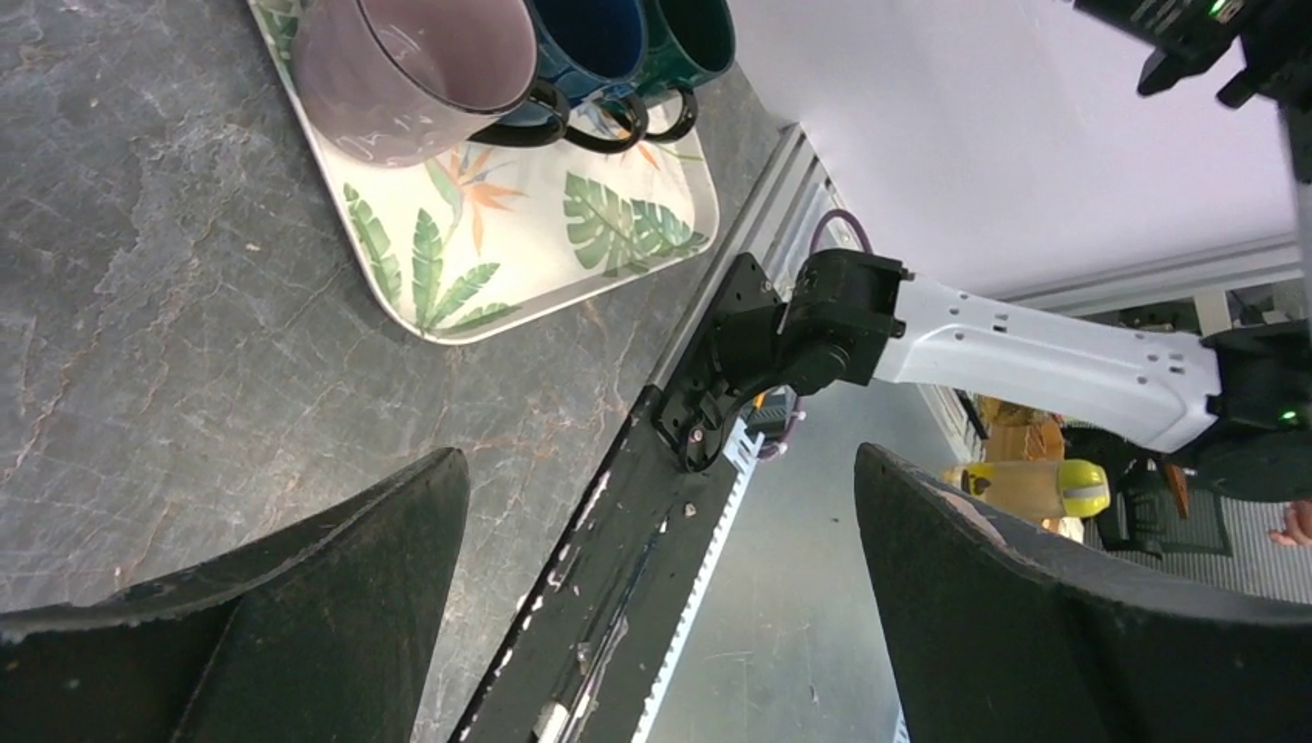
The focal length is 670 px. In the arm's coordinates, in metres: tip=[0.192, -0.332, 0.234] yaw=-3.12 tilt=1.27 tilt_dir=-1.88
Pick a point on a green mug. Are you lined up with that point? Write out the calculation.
Green mug: pixel (698, 42)
Going straight down, the gripper lands at: (304, 503)
Offset right in the picture ≈ 0.186 m
Offset up in the picture ≈ 0.310 m
Picture right, in the arm's axes = (cos(yaw), sin(yaw)) = (cos(-3.12), sin(-3.12)) = (-1.000, -0.022)
Picture up, in the arm's axes = (-sin(yaw), cos(yaw)) = (0.022, -1.000)
Move = offset right × picture right + offset up × picture up = 0.186 × (-1.000, -0.022) + 0.310 × (0.022, -1.000) = (-0.179, -0.314) m
Target = tip + move = (0.192, -0.332) + (-0.179, -0.314) = (0.013, -0.646) m
Distance to move = √((-0.179)² + (-0.314)²) = 0.361 m
Lined up (within 0.02 m)? 0.361 ≥ 0.02, so no
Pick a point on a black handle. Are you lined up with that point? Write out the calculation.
Black handle: pixel (522, 132)
Going straight down, the gripper lands at: (304, 503)
Offset right in the picture ≈ 0.068 m
Offset up in the picture ≈ 0.197 m
Picture right, in the arm's axes = (cos(yaw), sin(yaw)) = (cos(-3.12), sin(-3.12)) = (-1.000, -0.022)
Picture up, in the arm's axes = (-sin(yaw), cos(yaw)) = (0.022, -1.000)
Move = offset right × picture right + offset up × picture up = 0.068 × (-1.000, -0.022) + 0.197 × (0.022, -1.000) = (-0.064, -0.198) m
Target = tip + move = (0.192, -0.332) + (-0.064, -0.198) = (0.128, -0.530) m
Distance to move = √((-0.064)² + (-0.198)²) = 0.208 m
Lined up (within 0.02 m)? 0.208 ≥ 0.02, so no
